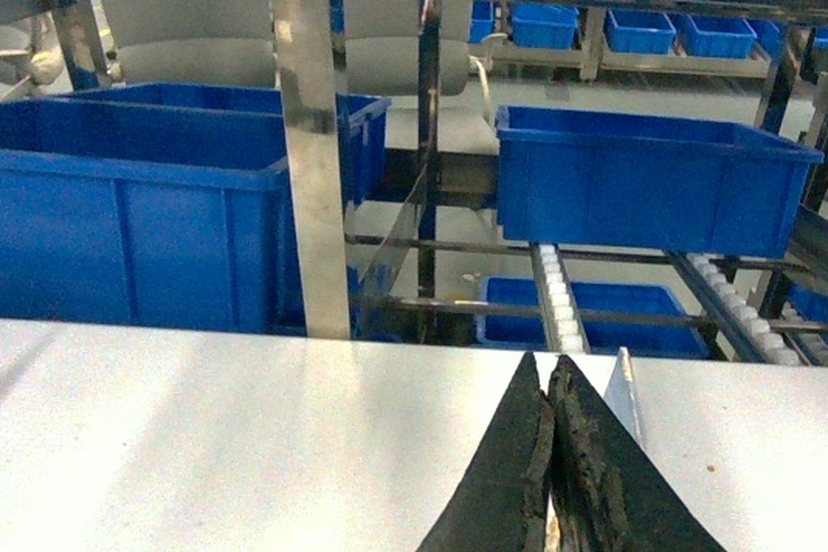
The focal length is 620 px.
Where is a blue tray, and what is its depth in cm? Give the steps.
Position in the image: (586, 177)
Edge pixels: (499, 172), (801, 191)
Apparent size = √((801 - 499)² + (191 - 172)²) = 303 px
True size ≈ 42.8 cm
Distance = focal length · true size / apparent size = 620 · 42.8 / 303 = 87.6 cm
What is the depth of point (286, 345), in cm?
50.8
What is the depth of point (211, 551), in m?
0.36
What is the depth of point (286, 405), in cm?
45.6
